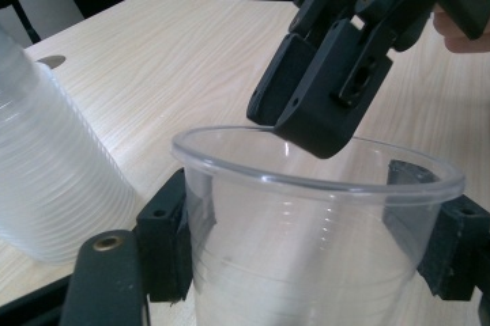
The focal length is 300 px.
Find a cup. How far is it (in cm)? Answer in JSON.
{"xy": [312, 227], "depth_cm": 5.8}
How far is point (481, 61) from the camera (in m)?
0.28
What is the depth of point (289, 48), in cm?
12.6
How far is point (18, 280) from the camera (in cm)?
17.2
